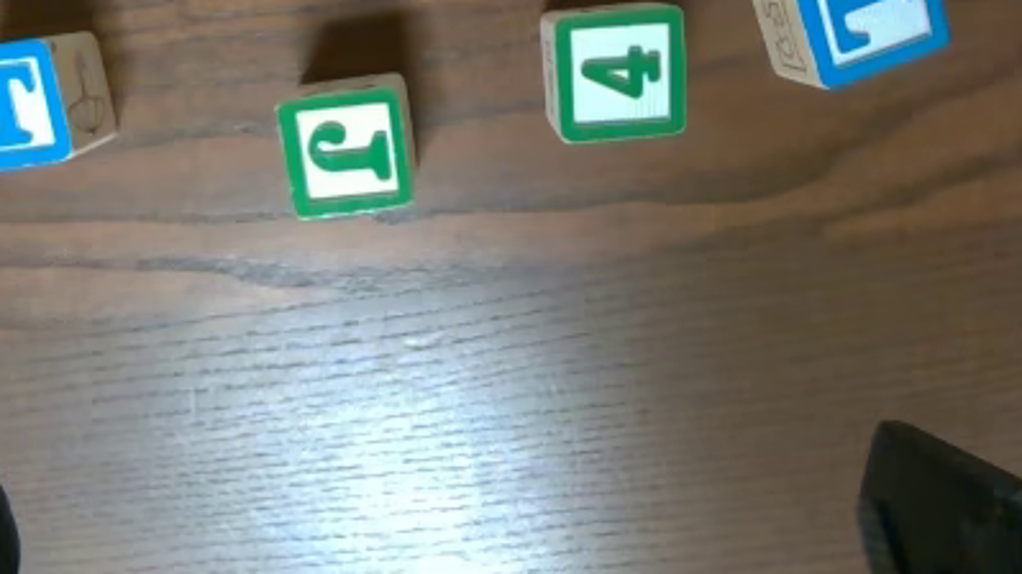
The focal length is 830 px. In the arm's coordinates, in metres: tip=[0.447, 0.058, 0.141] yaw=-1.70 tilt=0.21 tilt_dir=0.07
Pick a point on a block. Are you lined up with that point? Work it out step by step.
Block: at (24, 88)
Going straight down, the gripper lands at: (437, 224)
Error right in the picture ≈ -0.102 m
Error up in the picture ≈ 0.039 m
Picture right, in the arm's axes = (cos(yaw), sin(yaw)) = (cos(-1.70), sin(-1.70)) = (-0.129, -0.992)
Picture up, in the arm's axes = (-sin(yaw), cos(yaw)) = (0.992, -0.129)
Move = error right * picture right + error up * picture up = -0.102 * (-0.129, -0.992) + 0.039 * (0.992, -0.129) = (0.052, 0.096) m
New position = tip + move = (0.447, 0.058) + (0.052, 0.096) = (0.499, 0.154) m
Length of the move = sqrt(0.052^2 + 0.096^2) = 0.109 m
Lined up (within 0.02 m)? 0.109 >= 0.02, so no
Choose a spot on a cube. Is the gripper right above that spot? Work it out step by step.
Cube: at (849, 1)
Going straight down, the gripper lands at: (437, 224)
Error right in the picture ≈ 0.094 m
Error up in the picture ≈ 0.062 m
Picture right, in the arm's axes = (cos(yaw), sin(yaw)) = (cos(-1.70), sin(-1.70)) = (-0.129, -0.992)
Picture up, in the arm's axes = (-sin(yaw), cos(yaw)) = (0.992, -0.129)
Move = error right * picture right + error up * picture up = 0.094 * (-0.129, -0.992) + 0.062 * (0.992, -0.129) = (0.049, -0.101) m
New position = tip + move = (0.447, 0.058) + (0.049, -0.101) = (0.496, -0.043) m
Length of the move = sqrt(0.049^2 + (-0.101)^2) = 0.112 m
Lined up (within 0.02 m)? 0.112 >= 0.02, so no
